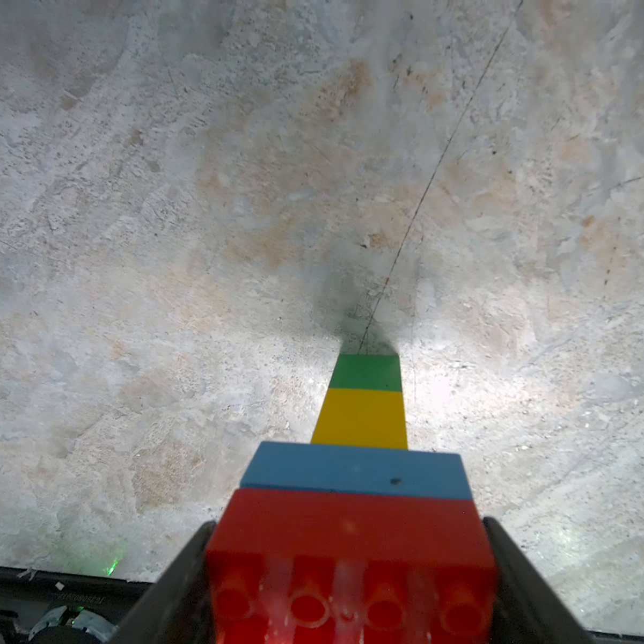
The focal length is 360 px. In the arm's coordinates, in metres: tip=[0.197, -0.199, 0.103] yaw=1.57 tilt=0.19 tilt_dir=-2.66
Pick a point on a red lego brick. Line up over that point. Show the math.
Red lego brick: pixel (329, 566)
Where the gripper would land: (350, 533)
Offset right in the picture: about -0.003 m
Offset up in the picture: about 0.009 m, ignoring height (the point only appears below the landing spot because of the viewpoint)
Picture right, in the arm's axes = (cos(yaw), sin(yaw)) = (cos(1.57), sin(1.57)) = (0.001, 1.000)
Picture up, in the arm's axes = (-sin(yaw), cos(yaw)) = (-1.000, 0.001)
Move = offset right * picture right + offset up * picture up = -0.003 * (0.001, 1.000) + 0.009 * (-1.000, 0.001) = (-0.009, -0.003) m
Goal = tip + move = (0.197, -0.199) + (-0.009, -0.003) = (0.188, -0.202) m
Distance to move = sqrt((-0.009)^2 + (-0.003)^2) = 0.009 m
Lined up to begin with (within 0.02 m)? 0.009 < 0.02, so yes
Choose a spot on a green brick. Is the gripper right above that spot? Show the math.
Green brick: pixel (361, 372)
Where the gripper would land: (350, 533)
Offset right in the picture: about -0.002 m
Offset up in the picture: about 0.009 m
Picture right, in the arm's axes = (cos(yaw), sin(yaw)) = (cos(1.57), sin(1.57)) = (0.001, 1.000)
Picture up, in the arm's axes = (-sin(yaw), cos(yaw)) = (-1.000, 0.001)
Move = offset right * picture right + offset up * picture up = -0.002 * (0.001, 1.000) + 0.009 * (-1.000, 0.001) = (-0.009, -0.002) m
Goal = tip + move = (0.197, -0.199) + (-0.009, -0.002) = (0.188, -0.201) m
Distance to move = sqrt((-0.009)^2 + (-0.002)^2) = 0.009 m
Lined up (within 0.02 m)? 0.009 < 0.02, so yes
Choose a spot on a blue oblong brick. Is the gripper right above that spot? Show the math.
Blue oblong brick: pixel (289, 466)
Where the gripper would land: (350, 533)
Offset right in the picture: about -0.019 m
Offset up in the picture: about 0.011 m
Picture right, in the arm's axes = (cos(yaw), sin(yaw)) = (cos(1.57), sin(1.57)) = (0.001, 1.000)
Picture up, in the arm's axes = (-sin(yaw), cos(yaw)) = (-1.000, 0.001)
Move = offset right * picture right + offset up * picture up = -0.019 * (0.001, 1.000) + 0.011 * (-1.000, 0.001) = (-0.011, -0.019) m
Goal = tip + move = (0.197, -0.199) + (-0.011, -0.019) = (0.186, -0.218) m
Distance to move = sqrt((-0.011)^2 + (-0.019)^2) = 0.022 m
Lined up (within 0.02 m)? 0.022 >= 0.02, so no
